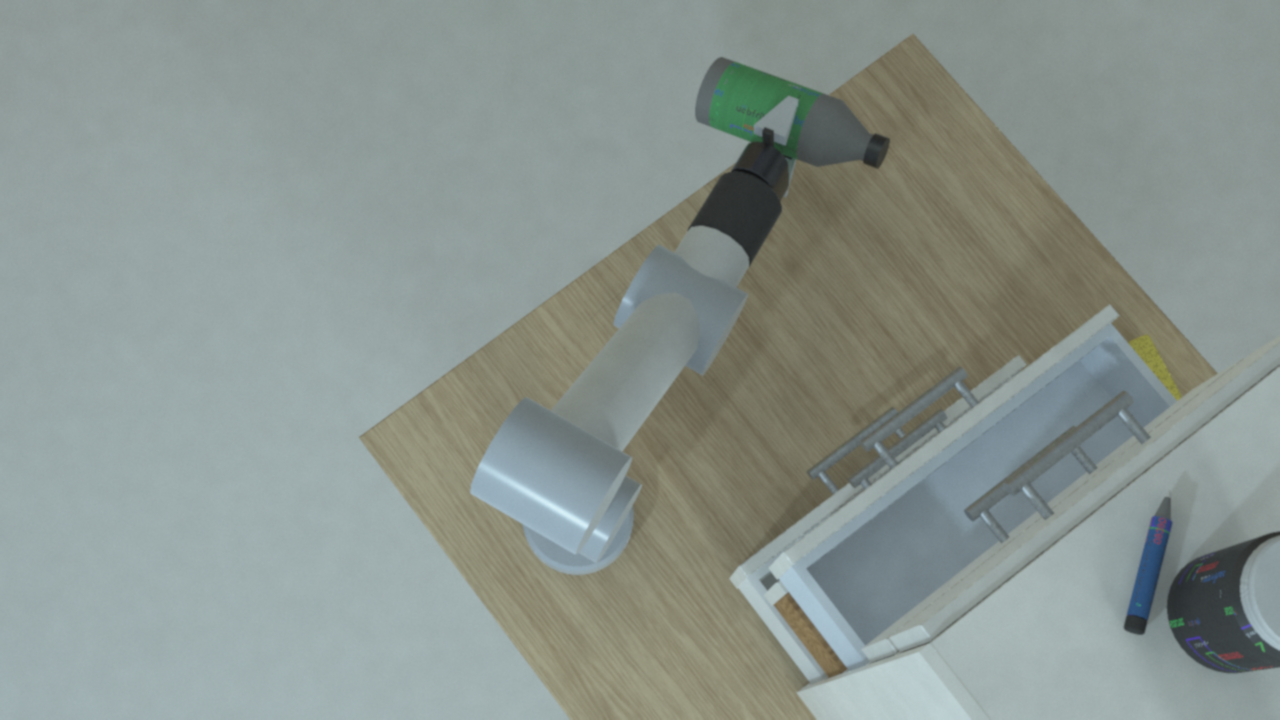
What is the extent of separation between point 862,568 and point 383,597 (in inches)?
44.35

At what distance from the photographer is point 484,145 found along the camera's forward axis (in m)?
2.393

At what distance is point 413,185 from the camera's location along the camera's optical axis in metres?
2.372

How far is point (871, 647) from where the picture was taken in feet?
3.553

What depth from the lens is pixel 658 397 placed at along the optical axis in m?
1.196

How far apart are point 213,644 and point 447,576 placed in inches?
13.80

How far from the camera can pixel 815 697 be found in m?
1.359

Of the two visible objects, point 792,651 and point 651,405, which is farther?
point 792,651

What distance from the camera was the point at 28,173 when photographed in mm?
2356

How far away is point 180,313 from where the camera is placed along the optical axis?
2305mm

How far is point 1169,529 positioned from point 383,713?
1.480 m

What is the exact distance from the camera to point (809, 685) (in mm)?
1398

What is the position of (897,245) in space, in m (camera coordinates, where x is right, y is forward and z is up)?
(0.269, 1.562, 0.119)

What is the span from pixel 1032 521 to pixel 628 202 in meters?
1.386

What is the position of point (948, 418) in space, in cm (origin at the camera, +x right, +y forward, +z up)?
(29.0, 140.5, -5.5)

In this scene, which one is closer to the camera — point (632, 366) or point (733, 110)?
point (632, 366)

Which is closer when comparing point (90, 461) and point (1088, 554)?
point (1088, 554)
